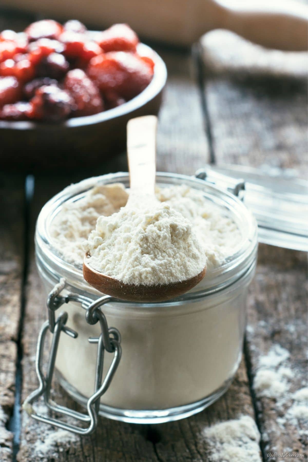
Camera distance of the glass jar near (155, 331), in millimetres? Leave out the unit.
354

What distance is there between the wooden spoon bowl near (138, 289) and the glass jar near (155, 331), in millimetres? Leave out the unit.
31

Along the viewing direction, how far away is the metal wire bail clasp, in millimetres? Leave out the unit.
346

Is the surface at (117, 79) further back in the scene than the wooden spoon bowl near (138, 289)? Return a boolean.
True

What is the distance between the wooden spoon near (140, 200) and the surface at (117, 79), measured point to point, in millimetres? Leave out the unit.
198

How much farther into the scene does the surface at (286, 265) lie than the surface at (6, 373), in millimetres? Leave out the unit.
88

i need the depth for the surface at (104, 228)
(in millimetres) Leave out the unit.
354

